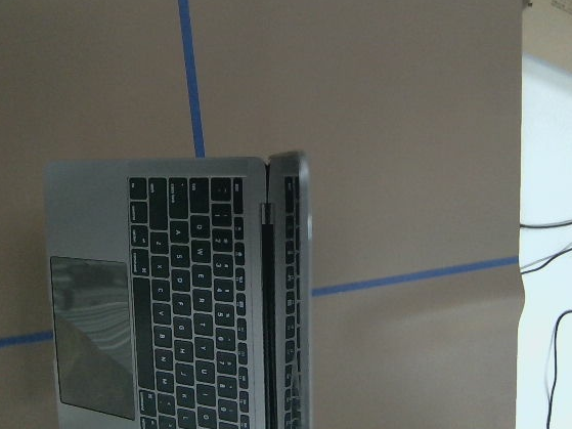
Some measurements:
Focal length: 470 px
Estimate depth: the surface at (401, 323). No need to be exact. Reply in plain English. The distance between the lens and the surface at (401, 323) is 57 cm.
Estimate depth: the surface at (447, 226). No need to be exact. Reply in plain English. The distance between the lens and the surface at (447, 226) is 56 cm.
Estimate depth: the surface at (267, 96). No need to be exact. Reply in plain English. The distance between the lens and the surface at (267, 96) is 49 cm.
Estimate depth: the surface at (406, 45). No need to be exact. Reply in plain English. The distance between the lens and the surface at (406, 45) is 52 cm.
Estimate depth: the surface at (356, 202). No need to be exact. Reply in plain English. The distance between the lens and the surface at (356, 202) is 53 cm.
Estimate depth: the surface at (462, 118). No need to be exact. Reply in plain English. The distance between the lens and the surface at (462, 118) is 55 cm.
Where along the depth axis is the surface at (215, 70), counting from the camera? No need to be exact. Reply in plain English. The camera sees the surface at (215, 70) at a depth of 47 cm.
Estimate the true distance between the surface at (401, 323) and the surface at (447, 226). No need to be exact. Reply in plain English. A straight line from the surface at (401, 323) to the surface at (447, 226) would be 13 cm long.
